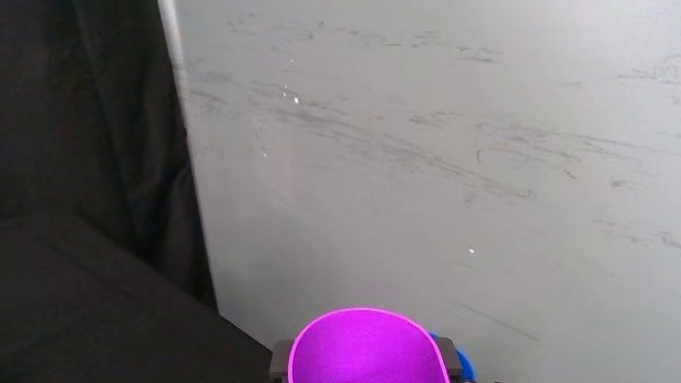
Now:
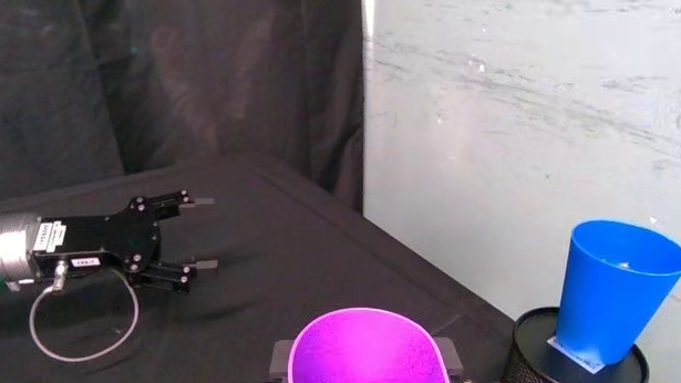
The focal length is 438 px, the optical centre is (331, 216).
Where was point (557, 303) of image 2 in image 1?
hidden
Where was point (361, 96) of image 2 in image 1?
[181, 130]
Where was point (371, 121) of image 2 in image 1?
[197, 155]
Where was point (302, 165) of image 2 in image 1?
[119, 216]
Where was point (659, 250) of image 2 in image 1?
hidden
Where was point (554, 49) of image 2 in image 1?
[360, 82]
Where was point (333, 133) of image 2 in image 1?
[153, 174]
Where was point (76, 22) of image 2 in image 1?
out of view
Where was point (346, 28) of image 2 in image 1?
[148, 56]
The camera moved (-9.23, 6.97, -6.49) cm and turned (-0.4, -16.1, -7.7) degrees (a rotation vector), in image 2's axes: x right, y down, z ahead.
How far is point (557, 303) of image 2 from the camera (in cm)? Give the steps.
Match in image 1: hidden, so can't triangulate
Depth by eye ≈ 71.7 cm
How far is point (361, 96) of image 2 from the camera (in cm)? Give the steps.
Match in image 1: (181, 130)
Lens distortion: small
Corrected for the turn = (181, 130) rotated by (0.4, 16.1, 7.7) degrees = (321, 121)
Parallax in x = 321 − 361 = -40 px
Pixels from centre = 321 − 331 = -10 px
Depth = (focal length × move right − pixels from centre × move ahead) ÷ parallax = (438 × (-9.23) − (-10) × (-6.49)) ÷ (-40) = (-4042.74 − 64.9) ÷ (-40) = -4107.64 ÷ (-40) = 102.7 cm
